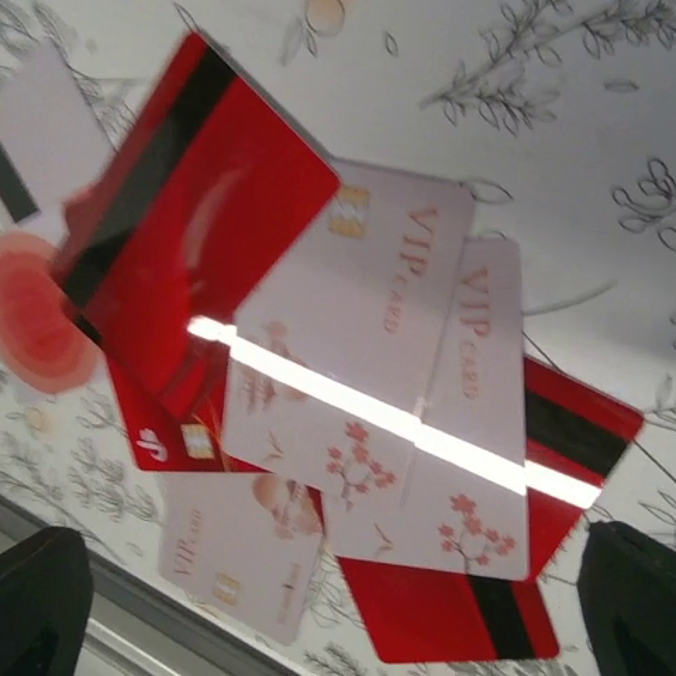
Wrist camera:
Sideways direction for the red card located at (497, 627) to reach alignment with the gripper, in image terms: left.
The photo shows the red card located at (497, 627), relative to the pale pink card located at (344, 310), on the right.
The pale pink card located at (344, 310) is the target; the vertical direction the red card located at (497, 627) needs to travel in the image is up.
